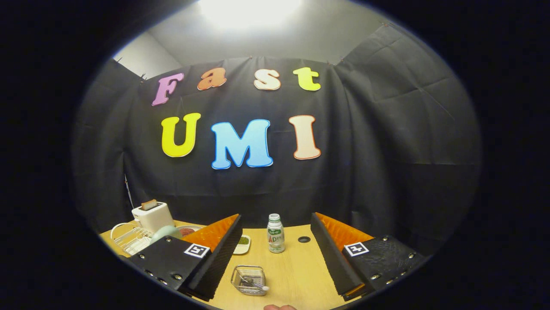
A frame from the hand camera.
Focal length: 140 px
From where the picture was taken, the small drink bottle at (275, 233) is about 41 cm away.
The surface at (267, 142) sits 77 cm from the camera.
The distance between the camera and the small white dish at (242, 244) comes out to 46 cm.
As the crow flies, the surface at (221, 130) to the small white dish at (242, 244) is 67 cm.
